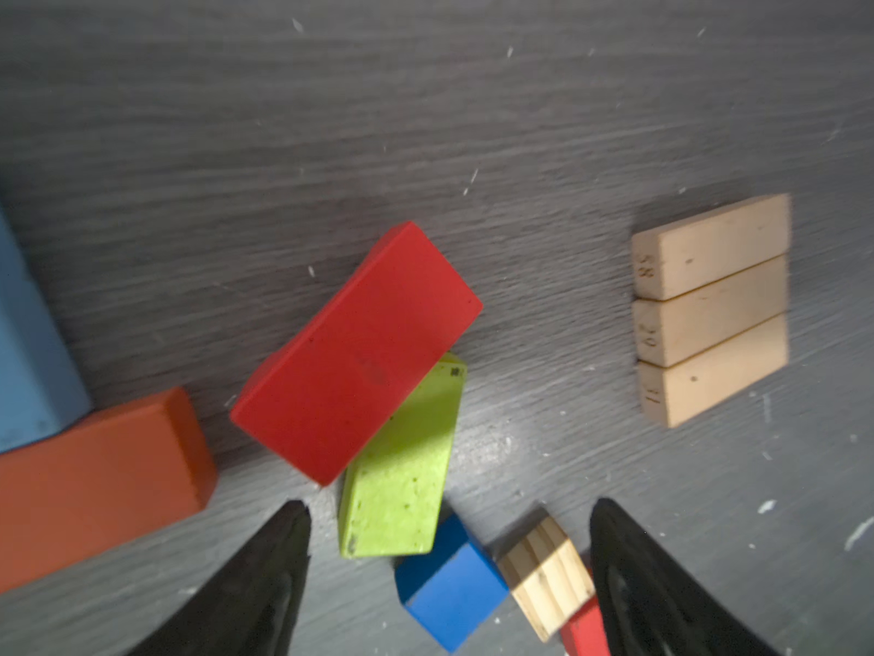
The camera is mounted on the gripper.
If the image were rotated 180 degrees, which side of the striped tan cube at pixel 543,570 would the orange plank at pixel 30,511 be on, left or right?
right
Suppose someone stood far beyond both objects, looking straight back toward the camera. Which would be nearer to them, the orange plank at pixel 30,511 or the striped tan cube at pixel 543,570?
the striped tan cube
Swinging the camera left or right would put the orange plank at pixel 30,511 farther from the centre of view. Which is it?
right
If a vertical line swept across the image from right to left, which would it hit last: the lime green plank at pixel 397,472 or the striped tan cube at pixel 543,570?
the lime green plank
